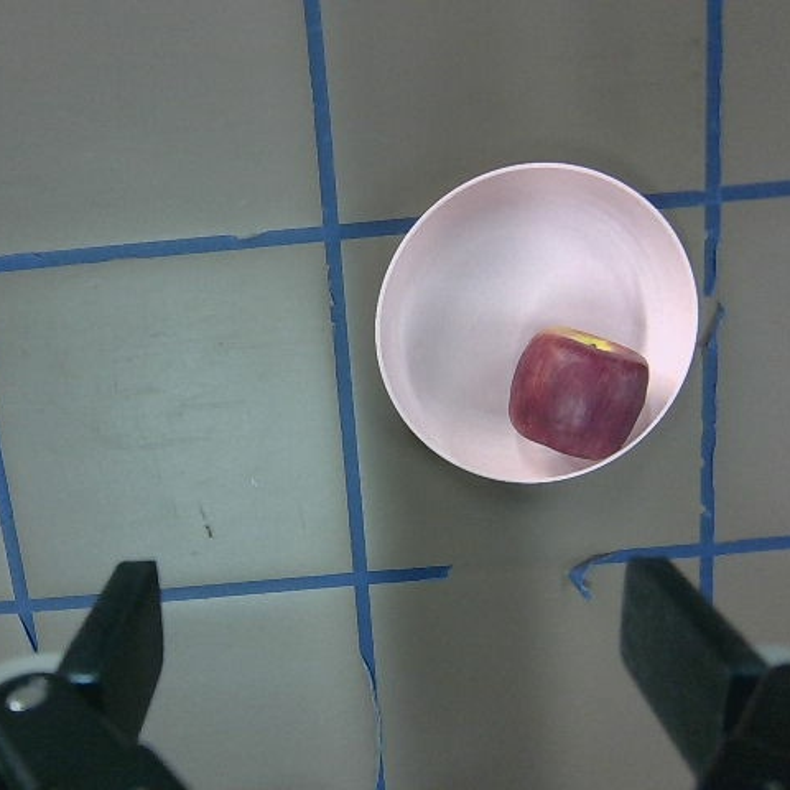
(1) Suppose you drive the end effector forward by 550 mm. Would you still come up short of the bowl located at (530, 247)?
[1] Yes
[2] No
Solution: [2]
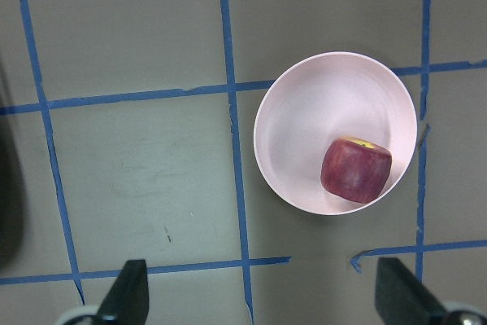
(2) Suppose you drive the end effector forward by 190 mm. Would you still come up short of the bowl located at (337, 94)?
[1] No
[2] Yes
Solution: [2]
